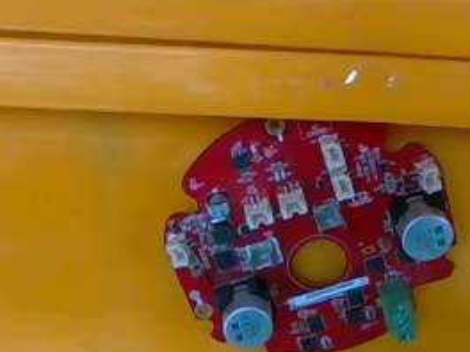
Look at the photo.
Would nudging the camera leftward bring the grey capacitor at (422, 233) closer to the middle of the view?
no
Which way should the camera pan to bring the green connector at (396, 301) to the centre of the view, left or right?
right
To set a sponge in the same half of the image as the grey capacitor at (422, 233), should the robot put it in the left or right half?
right
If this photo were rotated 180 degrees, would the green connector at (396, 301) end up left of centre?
yes
